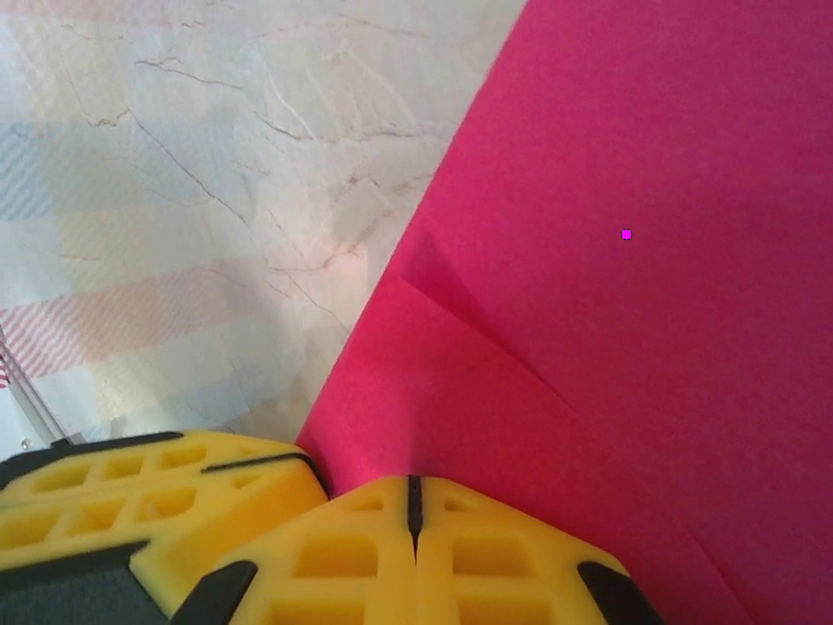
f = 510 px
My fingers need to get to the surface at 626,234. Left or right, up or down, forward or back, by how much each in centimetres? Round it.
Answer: 2 cm right, 6 cm up, 1 cm back
